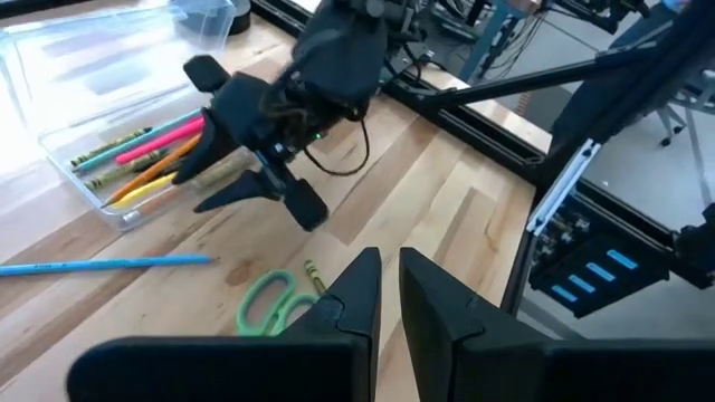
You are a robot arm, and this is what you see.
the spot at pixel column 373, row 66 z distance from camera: 0.255 m.
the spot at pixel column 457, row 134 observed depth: 0.608 m.
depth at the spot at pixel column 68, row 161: 0.372 m.
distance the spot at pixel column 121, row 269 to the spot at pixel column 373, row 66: 0.282 m.
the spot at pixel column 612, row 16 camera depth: 1.348 m.
